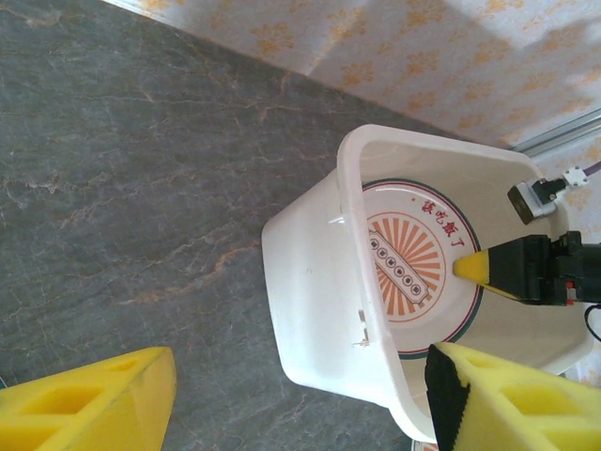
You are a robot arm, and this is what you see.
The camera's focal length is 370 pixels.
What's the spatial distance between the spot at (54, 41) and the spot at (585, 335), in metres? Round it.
Around 0.62 metres.
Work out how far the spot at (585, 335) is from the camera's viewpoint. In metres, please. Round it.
Around 0.39 metres.
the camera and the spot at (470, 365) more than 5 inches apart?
No.
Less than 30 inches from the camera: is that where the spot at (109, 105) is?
Yes.
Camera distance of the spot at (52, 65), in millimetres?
Around 340 millimetres.
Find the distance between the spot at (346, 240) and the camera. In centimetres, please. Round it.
Around 25 centimetres.
